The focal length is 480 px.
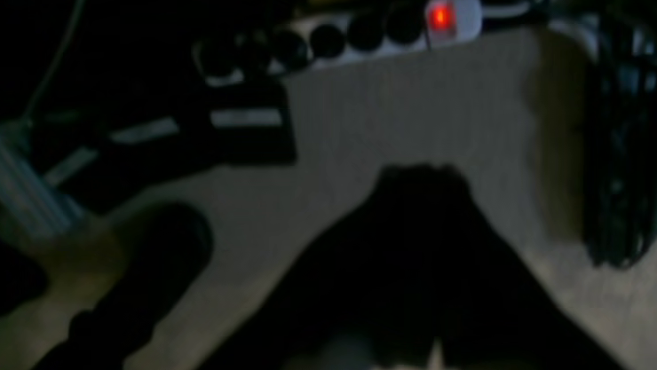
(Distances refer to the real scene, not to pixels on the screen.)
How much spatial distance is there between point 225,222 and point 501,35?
51.7 cm

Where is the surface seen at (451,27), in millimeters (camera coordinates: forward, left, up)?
(501, -128, 162)

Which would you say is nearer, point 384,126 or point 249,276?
point 384,126

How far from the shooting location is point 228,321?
0.949 metres

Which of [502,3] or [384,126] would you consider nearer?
[502,3]

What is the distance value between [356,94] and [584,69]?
0.987 feet

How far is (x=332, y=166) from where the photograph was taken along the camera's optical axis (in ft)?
2.420

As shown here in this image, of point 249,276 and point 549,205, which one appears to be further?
point 249,276

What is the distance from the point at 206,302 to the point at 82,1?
52.3 centimetres

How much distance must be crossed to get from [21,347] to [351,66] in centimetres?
97.8

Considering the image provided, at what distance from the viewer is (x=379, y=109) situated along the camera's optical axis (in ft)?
2.227

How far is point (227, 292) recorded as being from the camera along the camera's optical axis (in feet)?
2.995

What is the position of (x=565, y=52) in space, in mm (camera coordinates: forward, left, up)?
(582, -298, 168)

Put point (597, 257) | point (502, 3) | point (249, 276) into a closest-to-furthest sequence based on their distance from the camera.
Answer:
point (502, 3)
point (597, 257)
point (249, 276)

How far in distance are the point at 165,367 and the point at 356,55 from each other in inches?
32.76

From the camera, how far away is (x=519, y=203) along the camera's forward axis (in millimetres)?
692

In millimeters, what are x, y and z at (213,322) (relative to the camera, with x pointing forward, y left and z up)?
(958, 217, -268)

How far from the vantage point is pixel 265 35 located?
1.820 feet

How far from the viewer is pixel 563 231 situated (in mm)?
698

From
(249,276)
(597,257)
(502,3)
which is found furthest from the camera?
(249,276)

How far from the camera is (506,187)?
0.685 meters

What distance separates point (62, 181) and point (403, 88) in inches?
21.42

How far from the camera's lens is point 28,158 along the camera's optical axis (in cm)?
80.7
